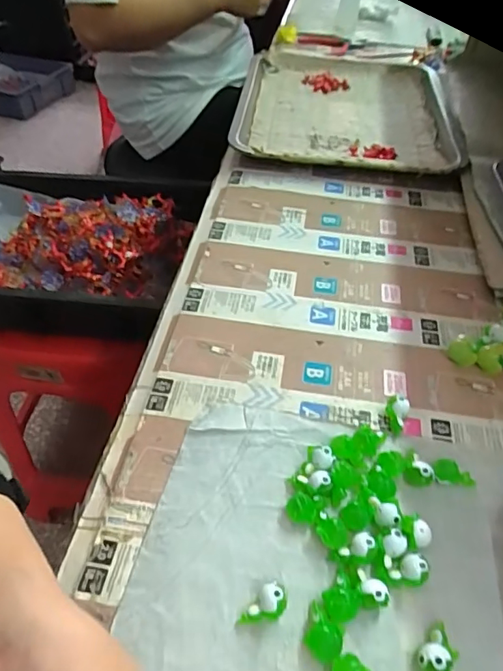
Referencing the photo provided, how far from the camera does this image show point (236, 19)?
0.91 m

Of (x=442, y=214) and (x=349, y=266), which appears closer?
(x=349, y=266)

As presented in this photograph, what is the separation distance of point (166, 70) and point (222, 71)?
0.13 m

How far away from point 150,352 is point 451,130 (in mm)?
469

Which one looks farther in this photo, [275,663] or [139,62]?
[139,62]

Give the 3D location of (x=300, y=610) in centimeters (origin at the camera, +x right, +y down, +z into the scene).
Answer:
(2.5, 14.0, 25.3)

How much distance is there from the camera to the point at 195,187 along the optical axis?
0.84 metres

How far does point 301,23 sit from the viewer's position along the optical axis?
101.9 centimetres

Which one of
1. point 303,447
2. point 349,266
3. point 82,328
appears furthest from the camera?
point 82,328

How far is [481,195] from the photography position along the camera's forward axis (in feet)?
1.61

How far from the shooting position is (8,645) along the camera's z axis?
0.541 feet

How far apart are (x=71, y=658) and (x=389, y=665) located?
0.15 metres

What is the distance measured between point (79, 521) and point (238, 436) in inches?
4.12

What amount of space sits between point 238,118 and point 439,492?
1.553 ft

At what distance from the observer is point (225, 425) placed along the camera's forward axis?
32.3 centimetres

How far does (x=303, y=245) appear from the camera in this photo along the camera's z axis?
0.46 m

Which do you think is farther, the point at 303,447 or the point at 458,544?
the point at 303,447

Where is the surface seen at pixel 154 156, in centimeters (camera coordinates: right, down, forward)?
(-21.8, -40.1, 110.7)

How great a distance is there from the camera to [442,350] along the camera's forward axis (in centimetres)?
37.4

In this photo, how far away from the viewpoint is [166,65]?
36.34 inches

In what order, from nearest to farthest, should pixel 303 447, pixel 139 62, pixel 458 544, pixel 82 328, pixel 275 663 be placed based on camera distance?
pixel 275 663, pixel 458 544, pixel 303 447, pixel 82 328, pixel 139 62

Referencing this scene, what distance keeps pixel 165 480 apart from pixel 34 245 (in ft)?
2.11

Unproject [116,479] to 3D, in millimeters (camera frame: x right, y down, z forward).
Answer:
(-82, 87, 299)
